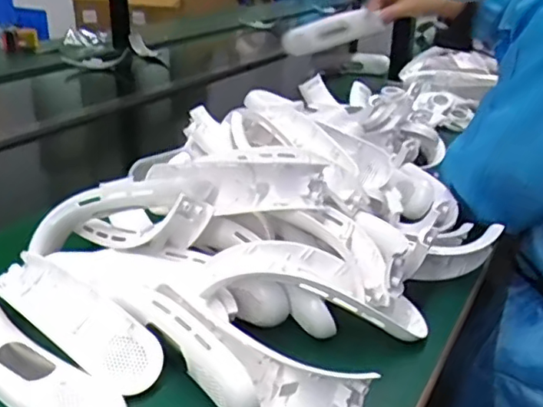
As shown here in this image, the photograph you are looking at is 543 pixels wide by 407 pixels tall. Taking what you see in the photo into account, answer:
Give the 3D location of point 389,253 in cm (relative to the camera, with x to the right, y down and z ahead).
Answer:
(10.6, 4.5, 53.6)

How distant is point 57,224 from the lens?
0.565m

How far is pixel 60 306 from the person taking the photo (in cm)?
48.1

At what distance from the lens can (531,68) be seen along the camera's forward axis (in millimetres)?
604

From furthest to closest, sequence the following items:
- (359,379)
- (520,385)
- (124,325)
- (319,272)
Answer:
(520,385) > (319,272) > (124,325) > (359,379)

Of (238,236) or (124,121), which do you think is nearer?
(238,236)

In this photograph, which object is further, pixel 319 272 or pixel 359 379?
pixel 319 272

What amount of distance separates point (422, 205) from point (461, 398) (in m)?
0.264

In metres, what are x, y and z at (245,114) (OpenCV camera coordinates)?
(-0.030, -0.100, 0.664)

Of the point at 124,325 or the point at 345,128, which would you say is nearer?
the point at 124,325

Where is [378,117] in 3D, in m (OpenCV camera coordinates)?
(0.145, -0.117, 0.812)

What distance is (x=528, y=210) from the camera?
0.660 metres

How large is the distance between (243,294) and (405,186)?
0.995 feet

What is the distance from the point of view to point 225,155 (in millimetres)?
664

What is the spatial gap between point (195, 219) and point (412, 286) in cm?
24.6

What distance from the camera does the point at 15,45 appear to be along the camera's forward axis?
1767mm

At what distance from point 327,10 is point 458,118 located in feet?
5.971

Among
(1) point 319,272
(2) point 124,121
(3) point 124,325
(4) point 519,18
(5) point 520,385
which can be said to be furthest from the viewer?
(2) point 124,121

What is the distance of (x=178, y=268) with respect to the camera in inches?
20.82

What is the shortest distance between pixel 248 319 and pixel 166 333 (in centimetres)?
8.6

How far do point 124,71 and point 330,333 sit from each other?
1.487 meters

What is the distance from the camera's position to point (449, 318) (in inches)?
24.96

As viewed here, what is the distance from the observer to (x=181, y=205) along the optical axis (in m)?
0.523
